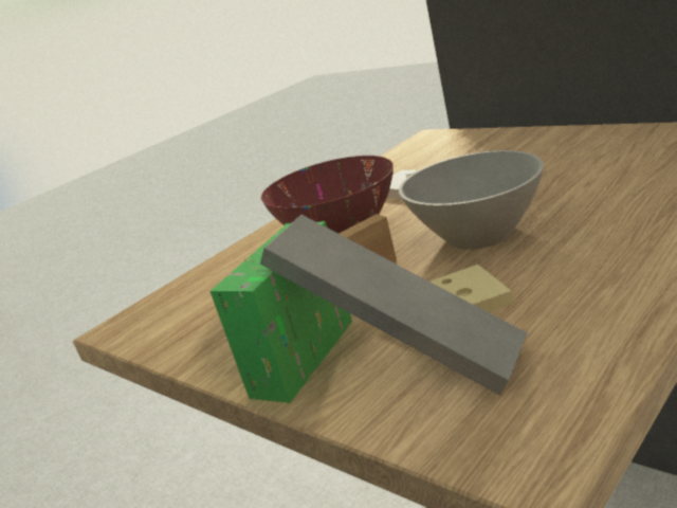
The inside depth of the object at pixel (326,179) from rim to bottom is 0.08 meters.
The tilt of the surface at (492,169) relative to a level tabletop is 64°.
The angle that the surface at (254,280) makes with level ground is 1°.
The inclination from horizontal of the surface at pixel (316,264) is 33°.
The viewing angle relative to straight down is 67°.
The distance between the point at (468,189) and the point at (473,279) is 0.18 meters.
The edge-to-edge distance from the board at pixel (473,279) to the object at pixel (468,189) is 0.04 meters.
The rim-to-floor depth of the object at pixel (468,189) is 0.07 meters.
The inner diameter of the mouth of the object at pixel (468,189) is 0.15 meters.
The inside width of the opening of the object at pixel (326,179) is 0.16 meters.
